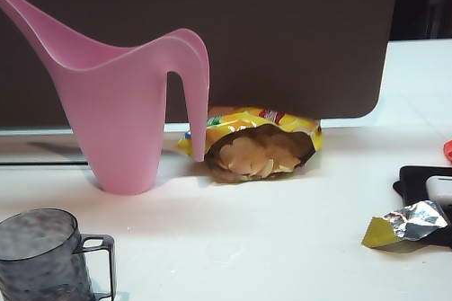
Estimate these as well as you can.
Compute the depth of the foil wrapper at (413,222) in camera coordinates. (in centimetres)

around 44.2 cm

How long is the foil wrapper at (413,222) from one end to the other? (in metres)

around 0.090 m

